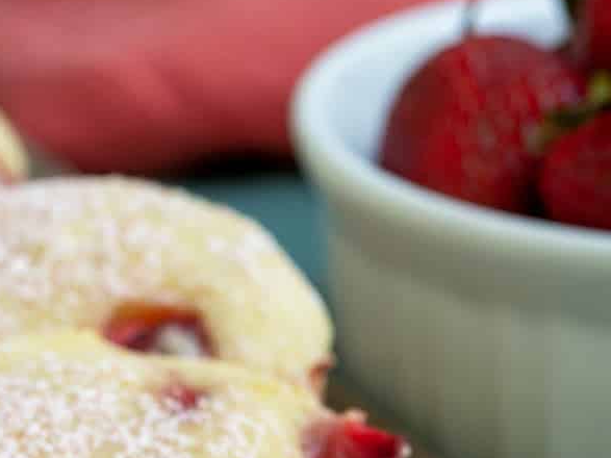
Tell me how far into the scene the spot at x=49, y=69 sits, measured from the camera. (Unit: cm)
45.5cm or so.
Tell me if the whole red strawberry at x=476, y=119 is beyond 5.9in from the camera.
Yes.
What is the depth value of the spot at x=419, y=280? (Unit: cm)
It's roughly 34.5cm from the lens.
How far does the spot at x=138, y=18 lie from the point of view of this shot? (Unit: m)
Somewhere near 0.469m.
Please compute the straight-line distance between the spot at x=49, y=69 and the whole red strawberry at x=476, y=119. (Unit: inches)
About 5.2in apart.
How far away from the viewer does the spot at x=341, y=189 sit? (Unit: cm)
34.8cm.
